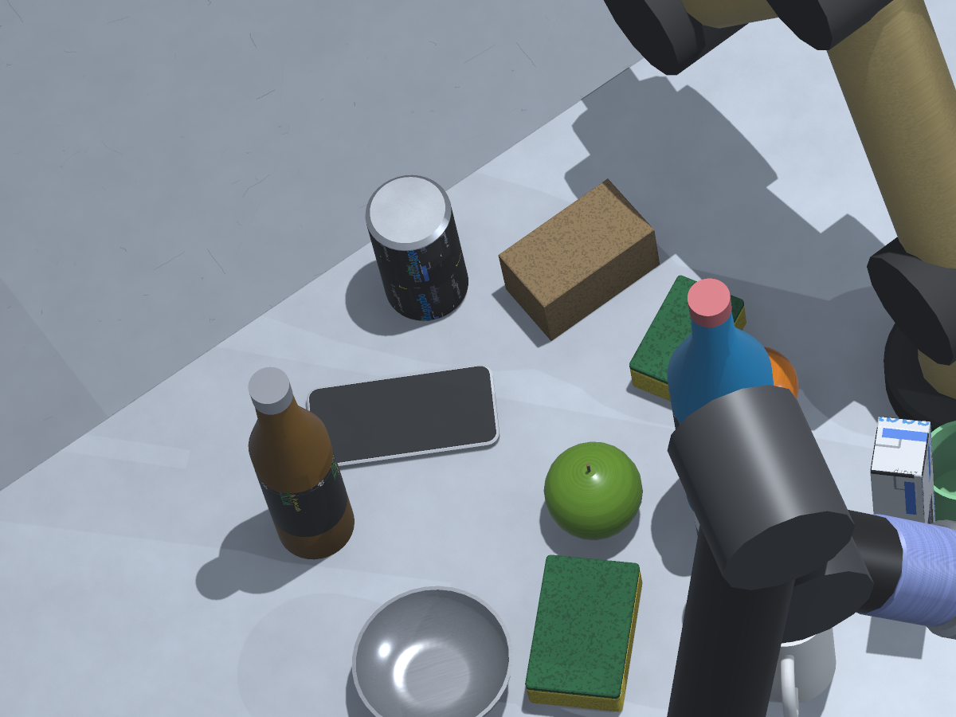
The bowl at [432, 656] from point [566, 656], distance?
It comes to 0.11m.

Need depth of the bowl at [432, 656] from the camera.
Close to 3.27m.

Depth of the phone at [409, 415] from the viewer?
The phone at [409, 415] sits about 3.36m away.

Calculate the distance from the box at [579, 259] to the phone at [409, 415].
Straight line: 0.18m.

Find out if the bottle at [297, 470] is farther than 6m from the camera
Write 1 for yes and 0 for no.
0

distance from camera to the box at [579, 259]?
3.35m or so.

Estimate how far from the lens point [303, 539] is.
Looks like 3.29m.

